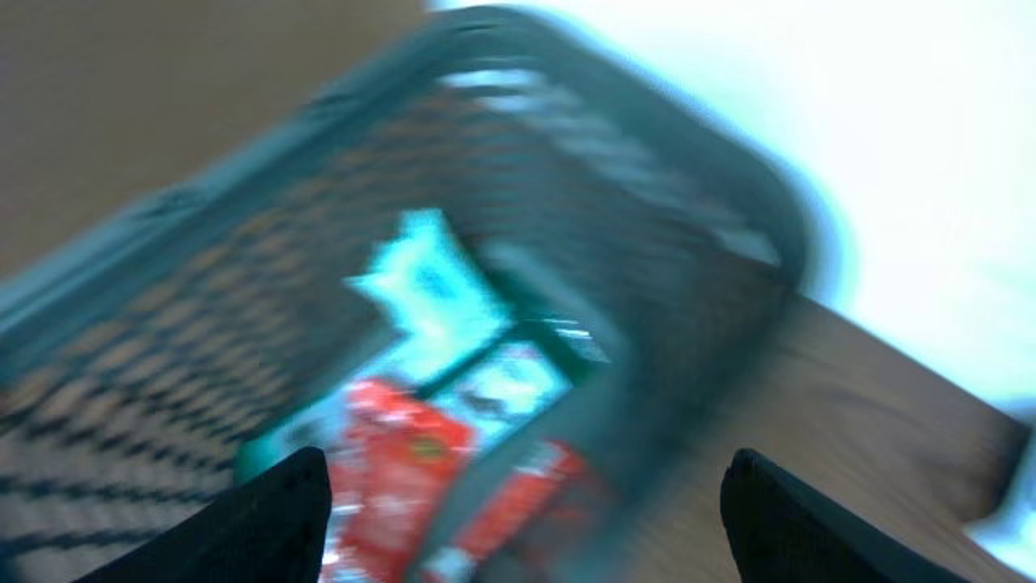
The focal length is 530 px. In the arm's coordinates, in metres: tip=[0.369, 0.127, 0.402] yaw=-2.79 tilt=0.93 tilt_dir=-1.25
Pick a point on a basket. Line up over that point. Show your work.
Basket: pixel (188, 318)
Where the gripper would land: (496, 542)
Error right in the picture: about -0.201 m
Error up in the picture: about 0.121 m
Picture right, in the arm's axes = (cos(yaw), sin(yaw)) = (cos(-2.79), sin(-2.79)) = (-0.939, -0.344)
Picture up, in the arm's axes = (-sin(yaw), cos(yaw)) = (0.344, -0.939)
Move = error right * picture right + error up * picture up = -0.201 * (-0.939, -0.344) + 0.121 * (0.344, -0.939) = (0.230, -0.044) m
New position = tip + move = (0.369, 0.127) + (0.230, -0.044) = (0.599, 0.083) m
Length of the move = sqrt(0.230^2 + (-0.044)^2) = 0.234 m
Lined up to begin with (within 0.02 m)? 0.234 >= 0.02, so no
